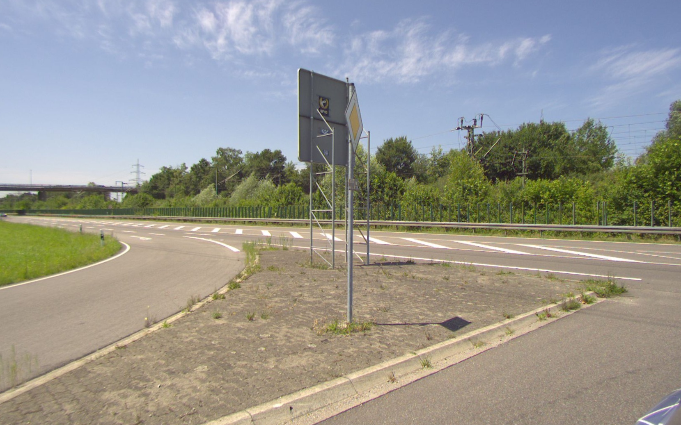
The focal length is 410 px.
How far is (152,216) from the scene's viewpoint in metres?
59.4

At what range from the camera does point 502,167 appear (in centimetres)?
5663

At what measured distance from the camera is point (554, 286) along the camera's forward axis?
8.70 meters

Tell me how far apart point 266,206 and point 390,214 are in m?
16.9

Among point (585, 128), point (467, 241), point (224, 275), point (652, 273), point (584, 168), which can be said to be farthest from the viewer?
point (585, 128)

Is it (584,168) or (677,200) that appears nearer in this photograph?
(677,200)

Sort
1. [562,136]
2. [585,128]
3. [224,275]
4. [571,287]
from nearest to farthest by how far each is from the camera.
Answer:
[571,287] < [224,275] < [562,136] < [585,128]

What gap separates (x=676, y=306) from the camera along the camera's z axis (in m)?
7.24

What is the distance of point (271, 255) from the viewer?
1456cm

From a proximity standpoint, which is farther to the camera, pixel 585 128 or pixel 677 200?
pixel 585 128

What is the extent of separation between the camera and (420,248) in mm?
18003

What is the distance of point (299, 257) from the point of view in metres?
13.5

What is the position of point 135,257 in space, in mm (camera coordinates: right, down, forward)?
(-7786, 1644, 15135)

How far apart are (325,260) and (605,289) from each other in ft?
23.9

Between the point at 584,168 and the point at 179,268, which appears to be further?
the point at 584,168

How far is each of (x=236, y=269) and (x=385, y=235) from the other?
14.9 meters

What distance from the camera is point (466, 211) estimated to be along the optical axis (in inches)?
1137

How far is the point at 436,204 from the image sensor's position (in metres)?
31.1

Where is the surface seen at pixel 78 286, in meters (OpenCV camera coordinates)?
(-5.79, 1.58, 8.75)

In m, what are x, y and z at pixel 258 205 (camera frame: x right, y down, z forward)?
(-9.51, -0.80, 46.59)

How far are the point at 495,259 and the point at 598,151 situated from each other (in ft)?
174

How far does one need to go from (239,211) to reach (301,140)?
128 feet

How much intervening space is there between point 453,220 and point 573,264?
16517 mm
